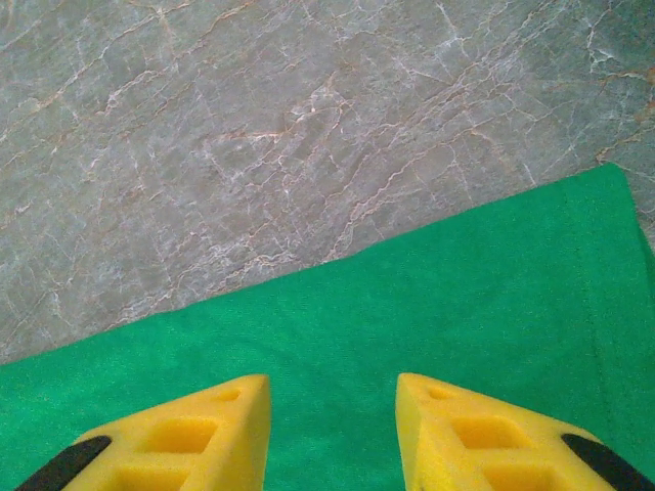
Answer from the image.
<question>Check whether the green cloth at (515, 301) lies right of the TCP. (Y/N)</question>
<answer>Y</answer>
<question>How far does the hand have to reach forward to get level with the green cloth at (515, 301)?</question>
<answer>About 5.7 cm</answer>
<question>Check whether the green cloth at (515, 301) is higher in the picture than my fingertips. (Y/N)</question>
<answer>Y</answer>
